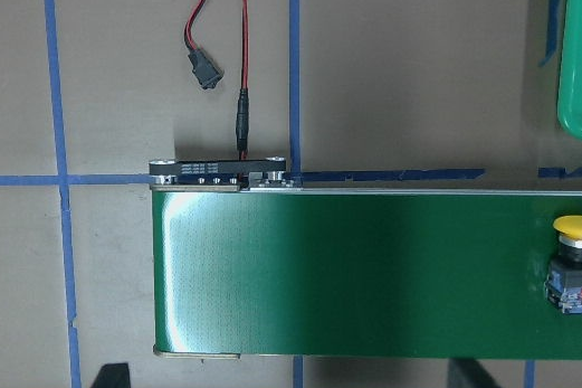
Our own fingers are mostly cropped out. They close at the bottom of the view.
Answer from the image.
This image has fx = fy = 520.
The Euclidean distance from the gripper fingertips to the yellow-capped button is 38.3 centimeters.
